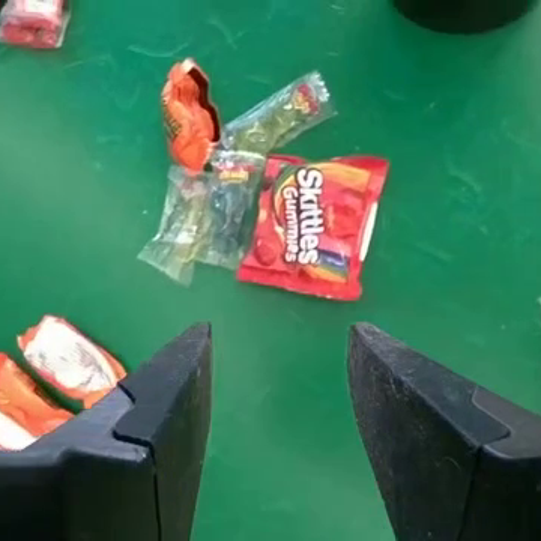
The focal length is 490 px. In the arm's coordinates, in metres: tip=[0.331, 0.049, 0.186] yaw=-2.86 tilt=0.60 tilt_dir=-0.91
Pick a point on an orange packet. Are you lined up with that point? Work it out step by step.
Orange packet: at (193, 125)
Where the gripper would land, going straight down: (344, 357)
Offset right in the picture ≈ -0.091 m
Offset up in the picture ≈ 0.149 m
Picture right, in the arm's axes = (cos(yaw), sin(yaw)) = (cos(-2.86), sin(-2.86)) = (-0.961, -0.278)
Picture up, in the arm's axes = (-sin(yaw), cos(yaw)) = (0.278, -0.961)
Move = offset right * picture right + offset up * picture up = -0.091 * (-0.961, -0.278) + 0.149 * (0.278, -0.961) = (0.129, -0.118) m
Goal = tip + move = (0.331, 0.049) + (0.129, -0.118) = (0.460, -0.069) m
Length of the move = sqrt(0.129^2 + (-0.118)^2) = 0.175 m
Lined up (within 0.02 m)? 0.175 >= 0.02, so no
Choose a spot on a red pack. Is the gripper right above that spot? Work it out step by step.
Red pack: at (319, 196)
Where the gripper would land, going straight down: (344, 357)
Offset right in the picture ≈ -0.011 m
Offset up in the picture ≈ 0.098 m
Picture right, in the arm's axes = (cos(yaw), sin(yaw)) = (cos(-2.86), sin(-2.86)) = (-0.961, -0.278)
Picture up, in the arm's axes = (-sin(yaw), cos(yaw)) = (0.278, -0.961)
Move = offset right * picture right + offset up * picture up = -0.011 * (-0.961, -0.278) + 0.098 * (0.278, -0.961) = (0.038, -0.091) m
Goal = tip + move = (0.331, 0.049) + (0.038, -0.091) = (0.369, -0.042) m
Length of the move = sqrt(0.038^2 + (-0.091)^2) = 0.099 m
Lined up (within 0.02 m)? 0.099 >= 0.02, so no
